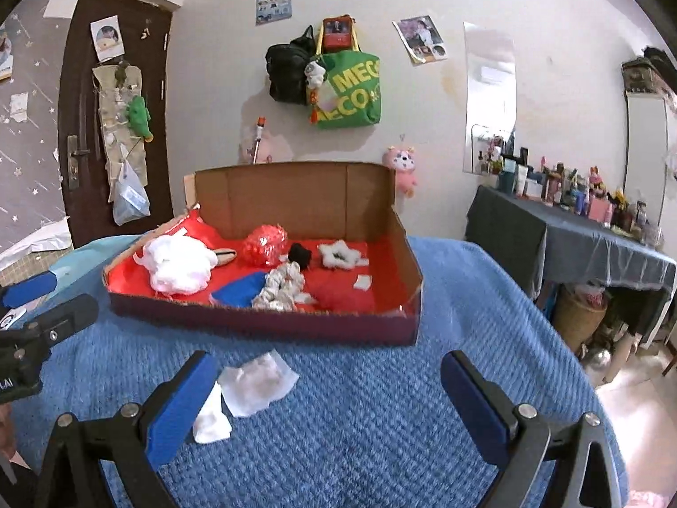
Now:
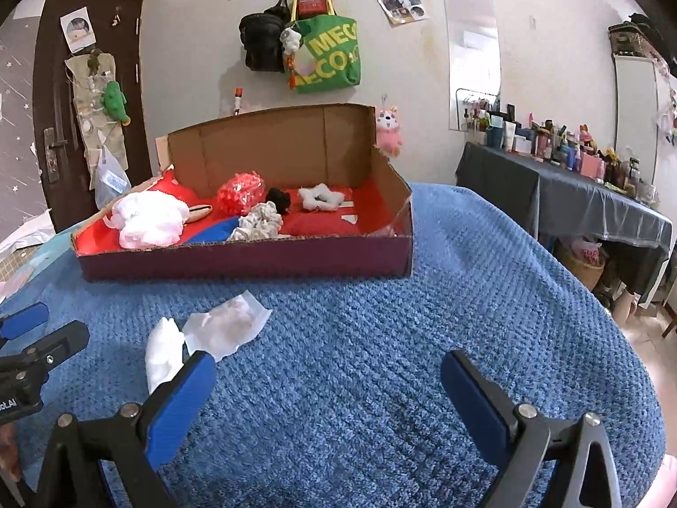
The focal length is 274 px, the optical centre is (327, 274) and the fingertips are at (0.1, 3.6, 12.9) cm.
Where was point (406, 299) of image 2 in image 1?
[409, 367]
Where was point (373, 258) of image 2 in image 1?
[385, 332]
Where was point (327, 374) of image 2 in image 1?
[342, 429]
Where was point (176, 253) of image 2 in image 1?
[211, 311]
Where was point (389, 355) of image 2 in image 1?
[392, 416]
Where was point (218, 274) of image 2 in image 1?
[246, 329]
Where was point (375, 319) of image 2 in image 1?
[382, 384]
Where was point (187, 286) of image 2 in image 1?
[217, 336]
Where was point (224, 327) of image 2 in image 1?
[256, 383]
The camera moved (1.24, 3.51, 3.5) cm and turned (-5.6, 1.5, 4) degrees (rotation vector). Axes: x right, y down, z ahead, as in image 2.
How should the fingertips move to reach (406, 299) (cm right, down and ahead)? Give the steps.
In image 1: (409, 367)
Lens distortion: too large to triangulate
Depth ≈ 19.4 cm
Right of the camera ≈ 5.8 cm
Down from the camera ≈ 1.8 cm
Offset = (right, down, depth) - fingertips = (5.8, 1.8, 19.4) - (0.1, 3.6, 12.9) = (5.7, -1.8, 6.5) cm
Between the fingers? no
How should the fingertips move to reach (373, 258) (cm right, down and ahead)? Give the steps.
In image 1: (385, 332)
Lens distortion: small
Corrected for the turn = (385, 332) rotated by (5.6, -1.5, -4) degrees = (380, 300)
Shift in y = 300 - 258 = 42 px
Pixels from centre = 300 - 274 = 26 px
Depth = (focal length × move down - pixels from centre × move ahead) / shift = (274 × 3.51 - 26 × 3.5) / 42 = (961.74 - 91) / 42 = 870.74 / 42 = 20.7 cm
Right of the camera = (x - centre x) × depth / focal length = (373 - 327) × 20.7 / 274 = 3.5 cm
Down from the camera = (y - centre y) × depth / focal length = (258 - 274) × 20.7 / 274 = -1.2 cm
Offset = (right, down, depth) - fingertips = (3.5, -1.2, 20.7) - (0.1, 3.6, 12.9) = (3.4, -4.8, 7.8) cm
Between the fingers? no
